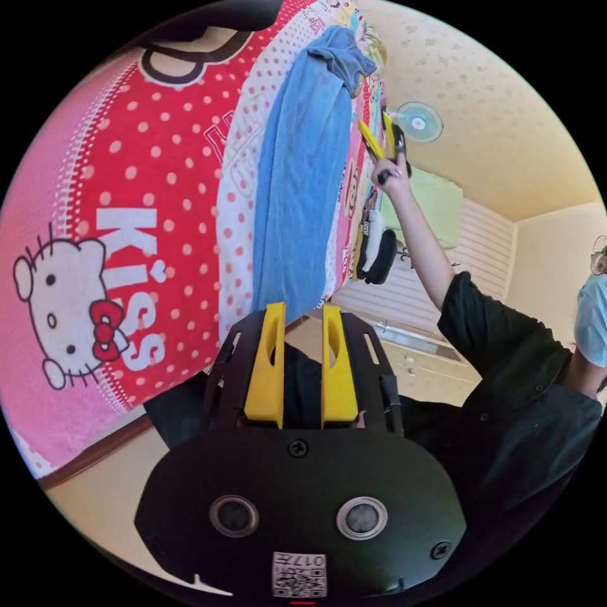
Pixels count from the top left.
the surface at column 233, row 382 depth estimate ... 0.07 meters.
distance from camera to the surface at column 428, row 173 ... 1.48 meters.
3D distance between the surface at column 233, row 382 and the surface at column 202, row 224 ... 0.15 meters.
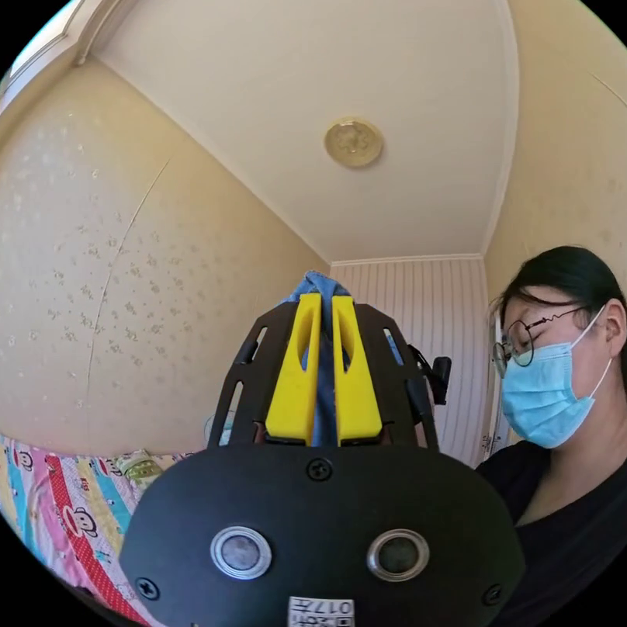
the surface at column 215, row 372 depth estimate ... 1.59 meters.
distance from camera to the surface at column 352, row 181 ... 1.45 meters.
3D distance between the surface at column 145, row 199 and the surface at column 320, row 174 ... 1.24 meters.
